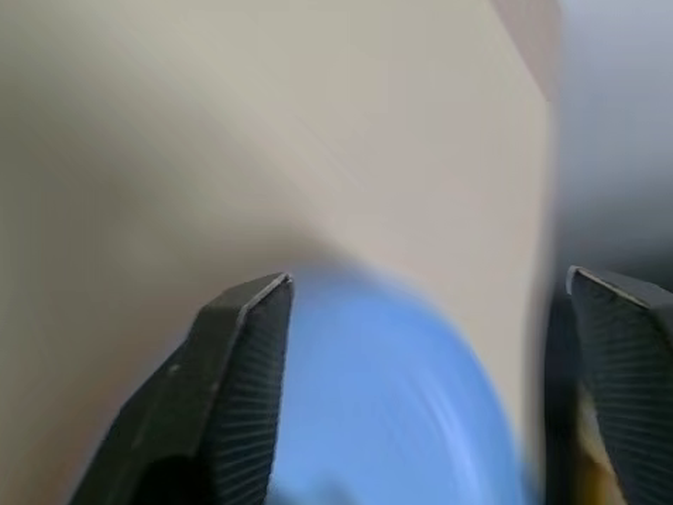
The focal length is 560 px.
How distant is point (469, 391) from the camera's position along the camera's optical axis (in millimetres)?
254

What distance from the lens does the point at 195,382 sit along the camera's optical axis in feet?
0.218

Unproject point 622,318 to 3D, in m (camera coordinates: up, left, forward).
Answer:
(-0.010, -0.042, 0.078)

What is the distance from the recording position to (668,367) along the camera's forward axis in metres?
0.067

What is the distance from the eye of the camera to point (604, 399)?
0.085 m

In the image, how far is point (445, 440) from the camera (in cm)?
23.3

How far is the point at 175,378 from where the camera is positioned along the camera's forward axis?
0.067 metres

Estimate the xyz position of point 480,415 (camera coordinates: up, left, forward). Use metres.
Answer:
(-0.076, -0.067, 0.256)

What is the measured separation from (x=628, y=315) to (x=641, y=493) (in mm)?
24

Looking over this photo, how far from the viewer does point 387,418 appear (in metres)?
0.212

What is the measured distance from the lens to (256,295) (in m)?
0.085

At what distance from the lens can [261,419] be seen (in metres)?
0.080

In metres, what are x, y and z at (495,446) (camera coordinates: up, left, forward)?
(-0.093, -0.076, 0.260)
